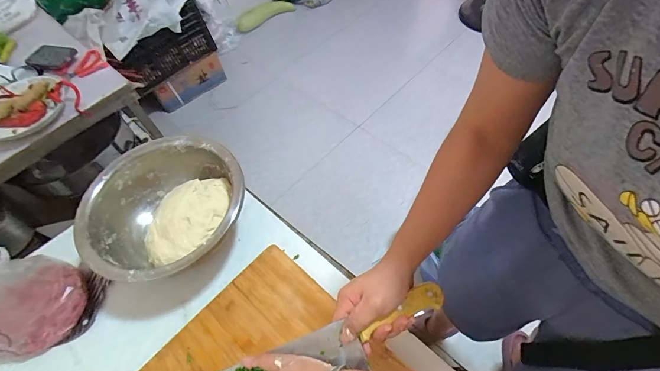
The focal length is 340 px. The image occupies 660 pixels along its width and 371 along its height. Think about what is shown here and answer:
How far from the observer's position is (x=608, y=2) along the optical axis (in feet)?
0.65

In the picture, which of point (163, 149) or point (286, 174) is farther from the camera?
point (286, 174)

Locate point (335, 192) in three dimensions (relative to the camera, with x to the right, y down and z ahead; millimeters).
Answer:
(24, 31, 1501)

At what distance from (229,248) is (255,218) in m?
0.07

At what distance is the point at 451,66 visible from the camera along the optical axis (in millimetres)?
1958

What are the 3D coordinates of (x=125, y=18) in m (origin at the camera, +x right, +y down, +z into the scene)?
(-1.043, -0.851, 1.735)

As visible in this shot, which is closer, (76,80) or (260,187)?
(76,80)

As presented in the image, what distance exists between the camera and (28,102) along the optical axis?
811mm

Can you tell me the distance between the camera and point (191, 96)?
2.01 m

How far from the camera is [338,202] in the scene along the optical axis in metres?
1.47

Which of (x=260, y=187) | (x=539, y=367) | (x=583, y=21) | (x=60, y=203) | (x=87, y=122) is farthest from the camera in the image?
(x=260, y=187)

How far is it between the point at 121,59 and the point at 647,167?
1945 millimetres

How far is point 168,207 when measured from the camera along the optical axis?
64.8cm

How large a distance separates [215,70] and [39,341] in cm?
176.6

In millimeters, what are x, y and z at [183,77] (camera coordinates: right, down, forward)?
(-821, -607, 1905)

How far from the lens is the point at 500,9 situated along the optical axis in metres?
0.28

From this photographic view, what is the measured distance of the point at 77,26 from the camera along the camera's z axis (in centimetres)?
161.7

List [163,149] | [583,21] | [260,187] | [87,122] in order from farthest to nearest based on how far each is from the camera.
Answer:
[260,187]
[87,122]
[163,149]
[583,21]

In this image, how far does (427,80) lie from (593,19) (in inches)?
71.00

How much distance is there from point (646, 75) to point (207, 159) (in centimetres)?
64.6

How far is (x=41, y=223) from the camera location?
0.99m

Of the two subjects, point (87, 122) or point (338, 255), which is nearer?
point (87, 122)

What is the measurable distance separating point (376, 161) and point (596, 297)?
1250mm
